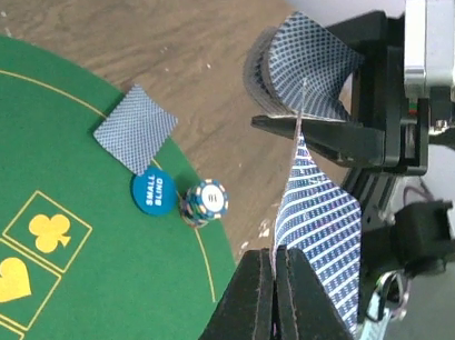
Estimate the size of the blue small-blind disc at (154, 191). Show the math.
True span ≈ 4.6 cm
Endpoints: (144, 171), (165, 213)
Apparent span = √((165 - 144)² + (213 - 171)²) = 47 px
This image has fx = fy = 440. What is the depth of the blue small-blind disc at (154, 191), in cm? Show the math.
Depth = focal length × true span / apparent span = 440 × 4.6 / 47 = 43.1 cm
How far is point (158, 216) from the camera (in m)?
0.424
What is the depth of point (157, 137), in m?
0.453
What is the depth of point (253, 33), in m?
0.673
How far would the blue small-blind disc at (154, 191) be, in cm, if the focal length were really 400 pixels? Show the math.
Depth = focal length × true span / apparent span = 400 × 4.6 / 47 = 39.1 cm
